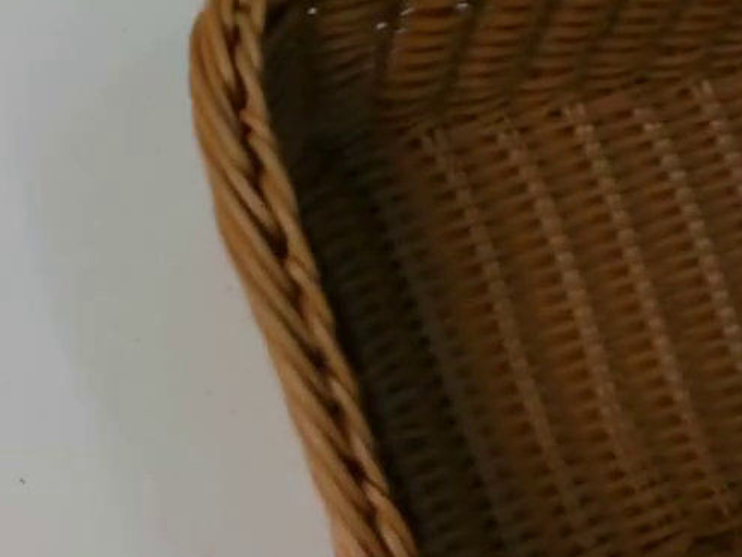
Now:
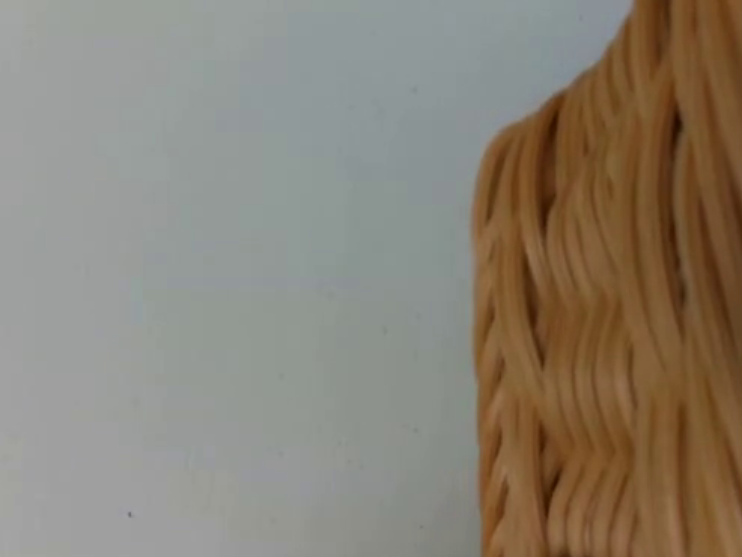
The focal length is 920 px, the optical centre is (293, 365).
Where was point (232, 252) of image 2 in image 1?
[74, 246]
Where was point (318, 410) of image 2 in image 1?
[176, 365]
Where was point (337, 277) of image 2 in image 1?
[173, 251]
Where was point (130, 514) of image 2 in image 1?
[20, 476]
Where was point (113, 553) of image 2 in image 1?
[9, 510]
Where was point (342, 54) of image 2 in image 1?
[143, 70]
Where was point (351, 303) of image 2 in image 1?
[190, 270]
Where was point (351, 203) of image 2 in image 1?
[174, 188]
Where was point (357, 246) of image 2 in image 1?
[187, 222]
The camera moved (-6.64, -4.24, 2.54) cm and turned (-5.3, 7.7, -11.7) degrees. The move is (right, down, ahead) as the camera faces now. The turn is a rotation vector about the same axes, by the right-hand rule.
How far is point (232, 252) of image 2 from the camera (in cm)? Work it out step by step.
Same point in image 1: (74, 246)
Lens distortion: small
Corrected for the turn = (74, 246) rotated by (5.3, -7.7, 11.7) degrees = (-27, 94)
Disparity in x = -27 − 232 = -259 px
Pixels from centre = -27 − 293 = -320 px
Depth = (focal length × move right − pixels from centre × move ahead) / disparity = (920 × (-6.64) − (-320) × 2.54) / (-259) = (-6108.8 − (-812.8)) / (-259) = -5296 / (-259) = 20.4 cm
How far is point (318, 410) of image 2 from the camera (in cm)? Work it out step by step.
Same point in image 1: (176, 365)
Lens distortion: small
Corrected for the turn = (176, 365) rotated by (5.3, -7.7, 11.7) degrees = (59, 242)
Disparity in x = 59 − 318 = -259 px
Pixels from centre = 59 − 293 = -234 px
Depth = (focal length × move right − pixels from centre × move ahead) / disparity = (920 × (-6.64) − (-234) × 2.54) / (-259) = (-6108.8 − (-594.36)) / (-259) = -5514.44 / (-259) = 21.3 cm
